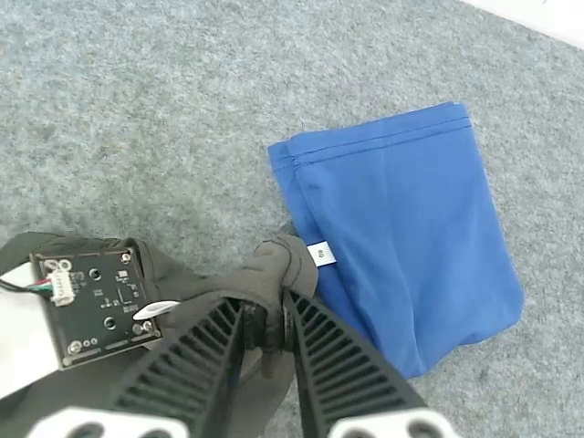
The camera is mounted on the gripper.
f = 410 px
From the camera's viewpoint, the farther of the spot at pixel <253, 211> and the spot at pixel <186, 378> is the spot at pixel <253, 211>.
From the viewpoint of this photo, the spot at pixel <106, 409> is 3.0 inches away.
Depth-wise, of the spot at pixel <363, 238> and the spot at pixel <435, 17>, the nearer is the spot at pixel <363, 238>.
